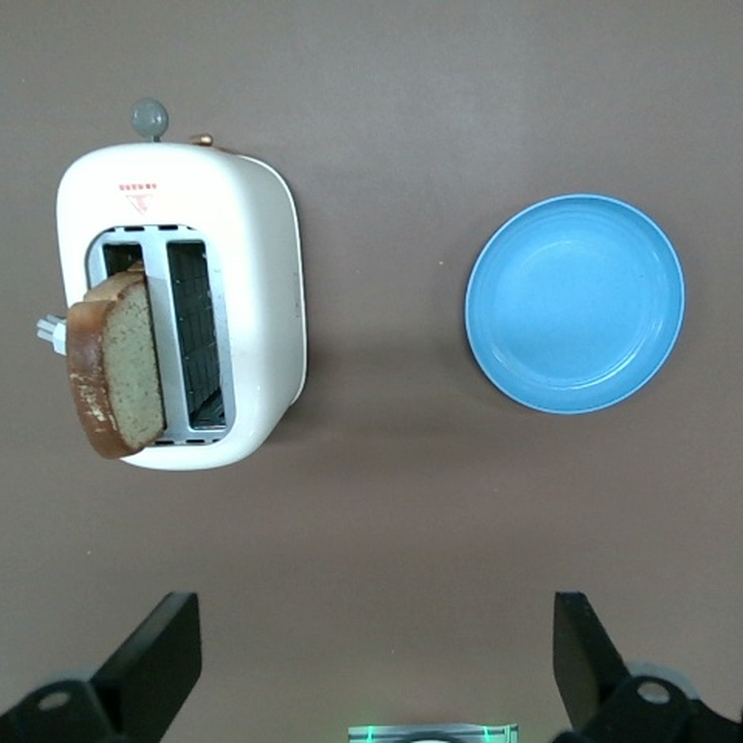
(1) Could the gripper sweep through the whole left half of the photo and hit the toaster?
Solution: yes
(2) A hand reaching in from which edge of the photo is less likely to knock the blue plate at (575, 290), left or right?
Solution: left
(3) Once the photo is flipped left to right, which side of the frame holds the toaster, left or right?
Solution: right
